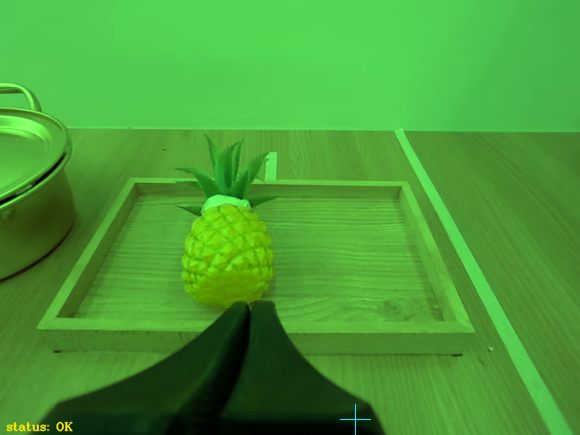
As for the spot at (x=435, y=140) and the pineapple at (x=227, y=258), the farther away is the spot at (x=435, y=140).
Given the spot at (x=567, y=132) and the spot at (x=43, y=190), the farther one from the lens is the spot at (x=567, y=132).
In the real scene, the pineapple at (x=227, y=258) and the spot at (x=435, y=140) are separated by thirty-four centimetres, point to point.
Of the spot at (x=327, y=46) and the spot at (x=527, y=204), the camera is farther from the spot at (x=327, y=46).
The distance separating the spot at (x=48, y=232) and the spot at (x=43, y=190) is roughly four centimetres.
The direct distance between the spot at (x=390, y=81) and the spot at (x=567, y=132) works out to twenty-five centimetres.
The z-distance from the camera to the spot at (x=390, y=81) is forty-two centimetres.
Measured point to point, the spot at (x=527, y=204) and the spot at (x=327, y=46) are twenty-seven centimetres apart.
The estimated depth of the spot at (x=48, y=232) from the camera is twenty-seven centimetres.
